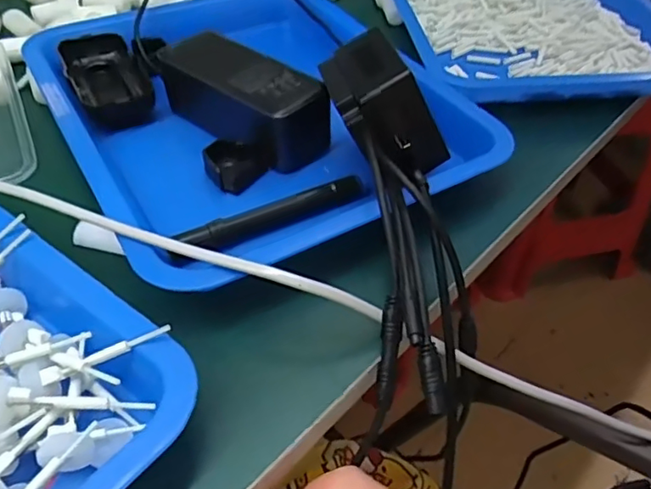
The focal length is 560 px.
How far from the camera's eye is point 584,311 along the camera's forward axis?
3.825ft

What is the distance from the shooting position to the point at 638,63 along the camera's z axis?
49.2cm

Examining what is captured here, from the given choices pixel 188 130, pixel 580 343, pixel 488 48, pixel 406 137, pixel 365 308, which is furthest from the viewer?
pixel 580 343

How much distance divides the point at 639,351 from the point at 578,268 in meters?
0.216

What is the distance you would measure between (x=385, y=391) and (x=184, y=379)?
3.94 inches

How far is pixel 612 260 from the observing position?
4.162 feet

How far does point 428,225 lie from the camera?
31.4 centimetres

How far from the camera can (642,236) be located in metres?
1.302

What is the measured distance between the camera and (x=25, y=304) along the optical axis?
309 mm

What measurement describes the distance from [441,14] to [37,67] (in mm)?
364

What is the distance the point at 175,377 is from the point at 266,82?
218 millimetres

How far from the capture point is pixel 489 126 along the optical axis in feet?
1.262

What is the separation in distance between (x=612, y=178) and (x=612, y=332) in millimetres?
429

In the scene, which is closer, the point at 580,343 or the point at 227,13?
the point at 227,13

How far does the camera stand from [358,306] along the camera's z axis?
289 mm

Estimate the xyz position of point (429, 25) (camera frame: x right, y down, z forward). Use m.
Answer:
(0.102, -0.213, 0.543)

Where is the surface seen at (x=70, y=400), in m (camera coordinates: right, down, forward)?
(-0.111, 0.068, 0.256)

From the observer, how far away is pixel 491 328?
127.5cm

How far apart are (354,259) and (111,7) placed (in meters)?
0.373

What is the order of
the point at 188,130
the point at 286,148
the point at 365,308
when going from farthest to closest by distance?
the point at 188,130 > the point at 286,148 > the point at 365,308

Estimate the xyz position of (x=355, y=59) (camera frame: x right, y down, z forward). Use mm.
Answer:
(19, -116, 352)

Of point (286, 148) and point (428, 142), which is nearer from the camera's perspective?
point (428, 142)
